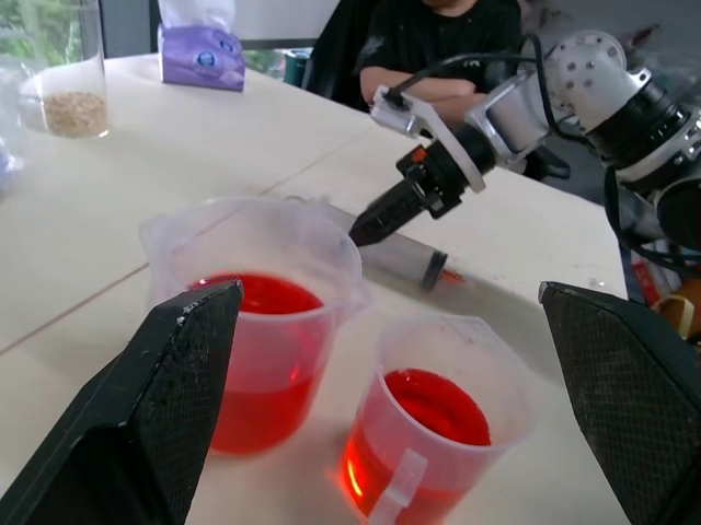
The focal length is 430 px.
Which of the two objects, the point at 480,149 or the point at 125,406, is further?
the point at 480,149

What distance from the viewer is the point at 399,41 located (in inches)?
42.28

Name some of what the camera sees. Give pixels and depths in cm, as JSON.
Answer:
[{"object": "person", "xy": [438, 44], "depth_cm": 106.9}]

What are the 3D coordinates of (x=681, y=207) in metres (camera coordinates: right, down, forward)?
(0.230, -0.040, 0.296)

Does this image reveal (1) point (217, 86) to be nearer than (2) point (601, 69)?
No

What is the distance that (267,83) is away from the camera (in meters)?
0.737

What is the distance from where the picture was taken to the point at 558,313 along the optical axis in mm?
94

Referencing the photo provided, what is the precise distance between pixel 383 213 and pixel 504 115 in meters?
0.117

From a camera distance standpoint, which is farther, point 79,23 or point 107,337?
point 79,23

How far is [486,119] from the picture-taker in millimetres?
328

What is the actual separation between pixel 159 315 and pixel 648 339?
0.260 ft

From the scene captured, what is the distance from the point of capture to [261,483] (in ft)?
0.694

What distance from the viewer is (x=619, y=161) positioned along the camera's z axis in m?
0.315

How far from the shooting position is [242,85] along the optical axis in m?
0.666

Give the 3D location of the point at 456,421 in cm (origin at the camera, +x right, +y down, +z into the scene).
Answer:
(5.3, 7.9, 21.5)

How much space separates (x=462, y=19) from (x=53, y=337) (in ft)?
3.705

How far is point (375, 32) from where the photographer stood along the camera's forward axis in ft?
3.601
